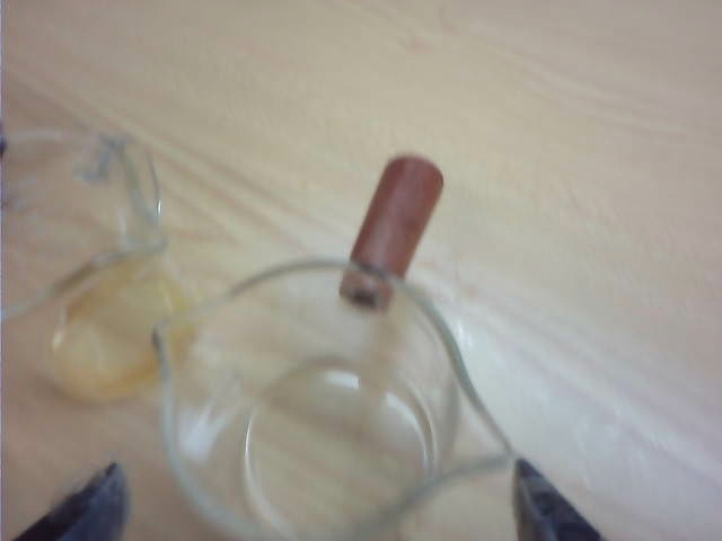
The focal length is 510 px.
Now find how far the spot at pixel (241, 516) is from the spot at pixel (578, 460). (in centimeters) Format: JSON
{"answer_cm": 9.3}
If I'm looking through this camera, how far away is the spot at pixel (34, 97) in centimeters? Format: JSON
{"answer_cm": 23.9}
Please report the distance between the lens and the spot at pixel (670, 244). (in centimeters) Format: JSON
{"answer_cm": 18.1}
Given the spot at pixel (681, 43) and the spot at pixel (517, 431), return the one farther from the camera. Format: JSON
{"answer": "spot at pixel (681, 43)"}
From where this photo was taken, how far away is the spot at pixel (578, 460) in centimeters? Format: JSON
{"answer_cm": 14.3}
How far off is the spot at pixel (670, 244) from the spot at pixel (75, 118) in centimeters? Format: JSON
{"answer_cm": 24.8}
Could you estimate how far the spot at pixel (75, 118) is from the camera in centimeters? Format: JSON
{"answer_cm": 22.9}
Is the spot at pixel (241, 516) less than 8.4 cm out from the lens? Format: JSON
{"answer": false}
